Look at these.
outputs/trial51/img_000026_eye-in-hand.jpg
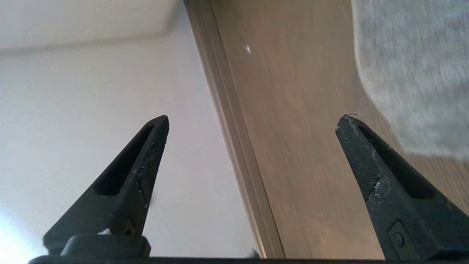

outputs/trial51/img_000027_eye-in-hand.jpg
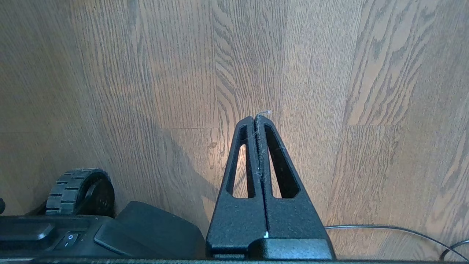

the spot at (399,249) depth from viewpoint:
60.6 cm
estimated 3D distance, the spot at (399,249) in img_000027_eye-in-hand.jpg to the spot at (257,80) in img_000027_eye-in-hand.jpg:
57.7 cm
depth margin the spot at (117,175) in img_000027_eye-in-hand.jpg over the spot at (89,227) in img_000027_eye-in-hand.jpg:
18.8 cm
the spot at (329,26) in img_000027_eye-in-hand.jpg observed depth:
39.9 cm
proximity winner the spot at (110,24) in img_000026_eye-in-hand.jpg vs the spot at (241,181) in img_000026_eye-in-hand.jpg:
the spot at (110,24) in img_000026_eye-in-hand.jpg
